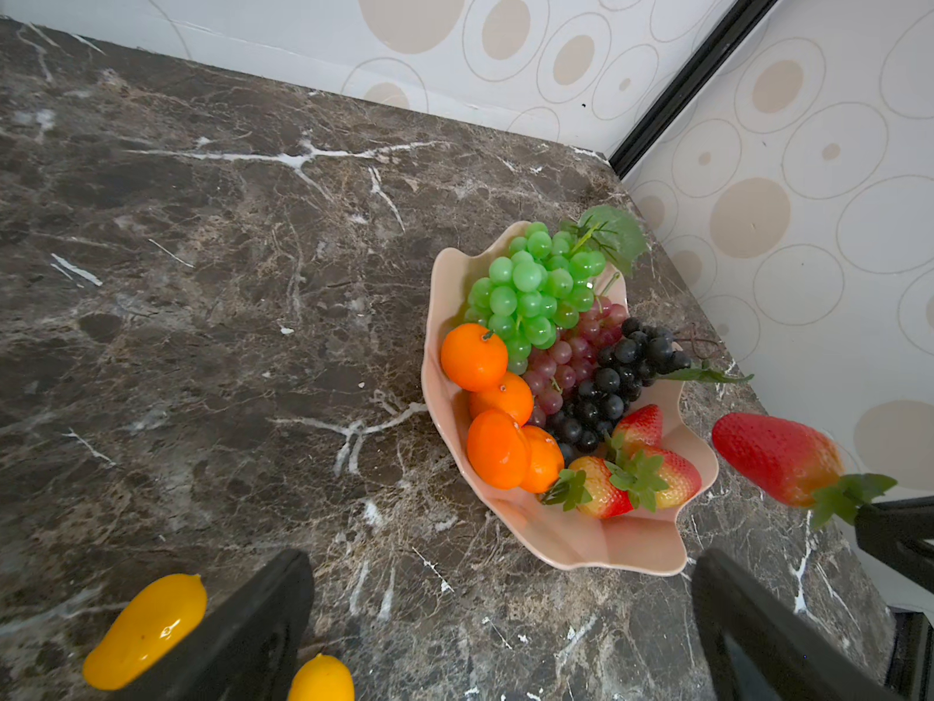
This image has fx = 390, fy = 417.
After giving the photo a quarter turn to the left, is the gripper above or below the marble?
above

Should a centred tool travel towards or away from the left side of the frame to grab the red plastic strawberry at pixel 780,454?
away from

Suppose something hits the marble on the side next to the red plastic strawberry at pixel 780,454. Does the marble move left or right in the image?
left

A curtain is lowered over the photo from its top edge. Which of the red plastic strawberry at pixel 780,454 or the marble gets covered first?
the marble

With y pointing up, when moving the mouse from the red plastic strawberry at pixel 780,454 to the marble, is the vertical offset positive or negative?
positive

